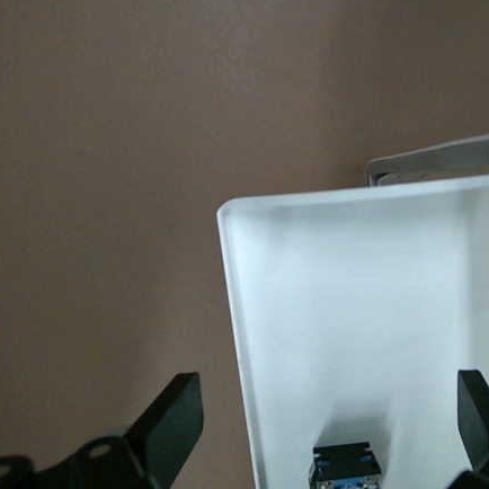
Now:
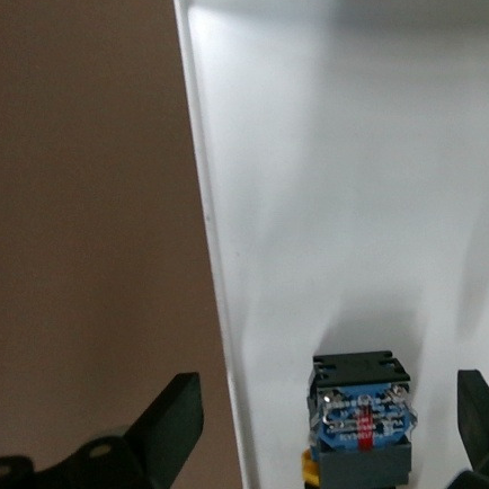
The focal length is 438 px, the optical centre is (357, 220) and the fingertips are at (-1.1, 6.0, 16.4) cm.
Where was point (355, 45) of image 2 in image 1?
[344, 235]
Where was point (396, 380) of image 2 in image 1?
[370, 473]
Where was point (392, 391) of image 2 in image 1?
[368, 480]
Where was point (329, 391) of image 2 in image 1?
[325, 483]
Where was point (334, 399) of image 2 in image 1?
[328, 486]
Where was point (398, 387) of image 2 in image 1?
[372, 477]
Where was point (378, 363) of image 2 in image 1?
[359, 456]
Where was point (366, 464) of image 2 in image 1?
out of view
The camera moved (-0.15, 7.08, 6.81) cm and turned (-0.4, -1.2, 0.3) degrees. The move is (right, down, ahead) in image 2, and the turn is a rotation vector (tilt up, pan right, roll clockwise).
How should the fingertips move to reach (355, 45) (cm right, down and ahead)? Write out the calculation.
Match in image 1: (344, 235)
Lens distortion: small
Corrected for the turn = (344, 235) rotated by (0.4, 1.2, -0.3) degrees = (353, 232)
Parallax in y = 232 − 45 = 187 px
Pixels from centre = 232 − 220 = 12 px
Depth = (focal length × move down − pixels from centre × move ahead) ÷ parallax = (438 × 7.08 − 12 × 6.81) ÷ 187 = (3101.04 − 81.72) ÷ 187 = 3019.32 ÷ 187 = 16.1 cm
Right of the camera = (x − centre x) × depth ÷ focal length = (355 − 357) × 16.1 ÷ 438 = -0.1 cm
Down from the camera = (y − centre y) × depth ÷ focal length = (45 − 220) × 16.1 ÷ 438 = -6.4 cm
From the fingertips = (right, down, depth) − fingertips = (-0.1, -6.4, 16.1) − (-1.1, 6.0, 16.4) = (1.0, -12.4, -0.3) cm
Would closing now pinch that exact spot? no
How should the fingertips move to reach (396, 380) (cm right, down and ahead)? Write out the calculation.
Match in image 1: (370, 473)
Lens distortion: small
Corrected for the turn = (370, 473) rotated by (0.4, 1.2, -0.3) degrees = (380, 469)
Parallax in y = 469 − 380 = 89 px
Pixels from centre = 469 − 220 = 249 px
Depth = (focal length × move down − pixels from centre × move ahead) ÷ parallax = (438 × 7.08 − 249 × 6.81) ÷ 89 = (3101.04 − 1695.69) ÷ 89 = 1405.35 ÷ 89 = 15.8 cm
Right of the camera = (x − centre x) × depth ÷ focal length = (396 − 357) × 15.8 ÷ 438 = 1.4 cm
Down from the camera = (y − centre y) × depth ÷ focal length = (380 − 220) × 15.8 ÷ 438 = 5.8 cm
From the fingertips = (right, down, depth) − fingertips = (1.4, 5.8, 15.8) − (-1.1, 6.0, 16.4) = (2.5, -0.2, -0.6) cm
Would closing now pinch that exact spot? maybe
